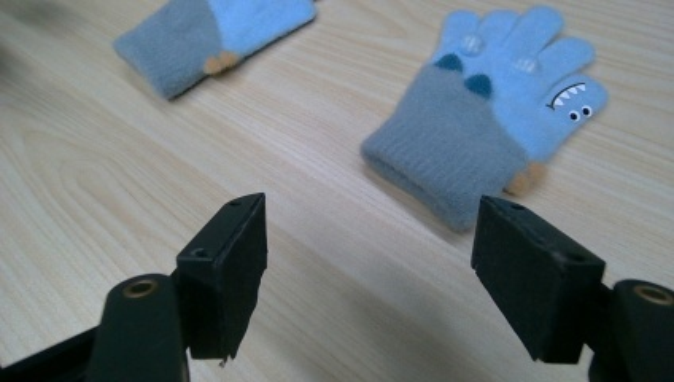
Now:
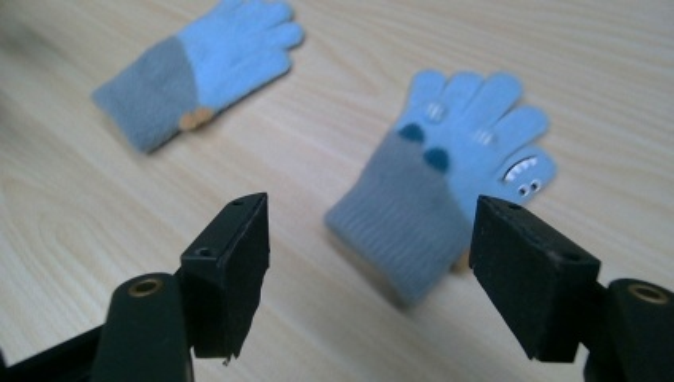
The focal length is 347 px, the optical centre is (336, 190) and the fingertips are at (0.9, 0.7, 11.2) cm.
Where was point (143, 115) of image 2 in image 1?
[167, 59]
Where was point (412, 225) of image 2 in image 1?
[458, 147]
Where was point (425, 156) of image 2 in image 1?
[465, 85]
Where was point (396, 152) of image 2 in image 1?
[434, 82]
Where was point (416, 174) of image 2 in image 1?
[457, 102]
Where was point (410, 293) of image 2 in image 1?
[461, 215]
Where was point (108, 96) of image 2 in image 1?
[131, 42]
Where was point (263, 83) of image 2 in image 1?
[288, 30]
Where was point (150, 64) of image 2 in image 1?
[172, 13]
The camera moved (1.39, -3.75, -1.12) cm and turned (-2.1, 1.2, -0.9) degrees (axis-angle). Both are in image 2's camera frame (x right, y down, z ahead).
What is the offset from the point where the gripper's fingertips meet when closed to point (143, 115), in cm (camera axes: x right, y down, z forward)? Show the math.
In image 1: (167, 59)
Lens distortion: small
With the camera's turn undone = (167, 59) rotated by (2.1, -1.2, 0.9) degrees = (158, 40)
Disparity in y = 40 − 115 = -75 px
Pixels from centre = 40 − 190 = -150 px
Depth = (focal length × move down − pixels from centre × move ahead) ÷ disparity = (347 × (-3.75) − (-150) × (-1.12)) ÷ (-75) = (-1301.25 − 168) ÷ (-75) = -1469.25 ÷ (-75) = 19.6 cm
Right of the camera = (x − centre x) × depth ÷ focal length = (143 − 336) × 19.6 ÷ 347 = -10.9 cm
Down from the camera = (y − centre y) × depth ÷ focal length = (115 − 190) × 19.6 ÷ 347 = -4.2 cm
From the fingertips = (right, down, depth) − fingertips = (-10.9, -4.2, 19.6) − (0.9, 0.7, 11.2) = (-11.8, -4.9, 8.4) cm
Between the fingers? no
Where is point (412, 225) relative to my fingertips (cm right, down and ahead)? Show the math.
In image 1: (458, 147)
Lens distortion: small
With the camera's turn undone = (458, 147) rotated by (2.1, -1.2, 0.9) degrees = (451, 136)
Disparity in y = 136 − 225 = -89 px
Pixels from centre = 136 − 190 = -54 px
Depth = (focal length × move down − pixels from centre × move ahead) ÷ disparity = (347 × (-3.75) − (-54) × (-1.12)) ÷ (-89) = (-1301.25 − 60.48) ÷ (-89) = -1361.73 ÷ (-89) = 15.3 cm
Right of the camera = (x − centre x) × depth ÷ focal length = (412 − 336) × 15.3 ÷ 347 = 3.4 cm
Down from the camera = (y − centre y) × depth ÷ focal length = (225 − 190) × 15.3 ÷ 347 = 1.5 cm
From the fingertips = (right, down, depth) − fingertips = (3.4, 1.5, 15.3) − (0.9, 0.7, 11.2) = (2.5, 0.8, 4.1) cm
Between the fingers? no
